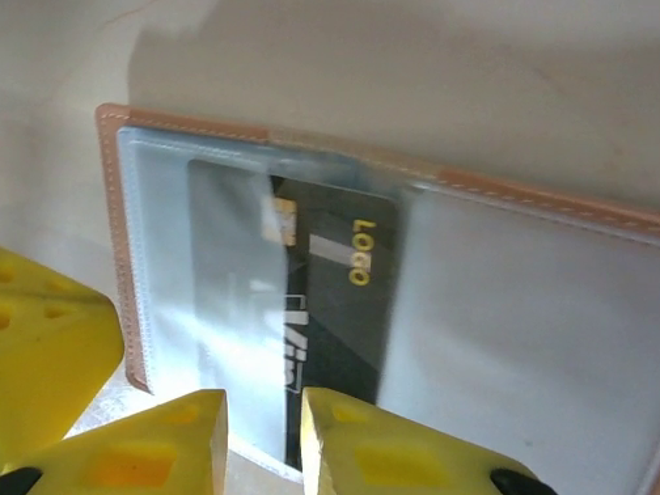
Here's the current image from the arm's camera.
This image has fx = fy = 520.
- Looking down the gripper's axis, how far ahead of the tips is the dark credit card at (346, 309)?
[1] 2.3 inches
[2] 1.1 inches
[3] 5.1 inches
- 2
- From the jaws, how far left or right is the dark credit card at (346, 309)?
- 0.7 inches to the right
